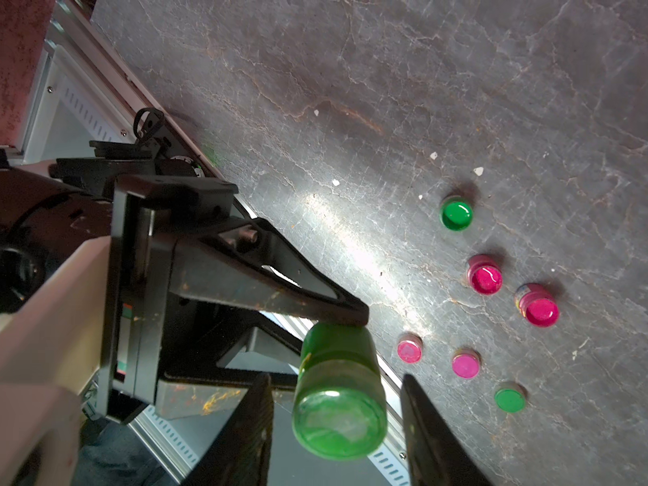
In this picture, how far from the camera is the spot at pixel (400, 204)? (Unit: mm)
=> 315 millimeters or so.
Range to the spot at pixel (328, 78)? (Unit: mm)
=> 308 millimeters.
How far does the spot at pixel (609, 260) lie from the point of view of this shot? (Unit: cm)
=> Its depth is about 25.8 centimeters.
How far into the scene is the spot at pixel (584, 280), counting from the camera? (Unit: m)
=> The camera is 0.270 meters from the spot at pixel (584, 280).
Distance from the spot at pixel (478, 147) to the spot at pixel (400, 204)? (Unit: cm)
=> Straight line: 9.6 centimeters.
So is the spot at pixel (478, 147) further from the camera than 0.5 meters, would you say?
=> no
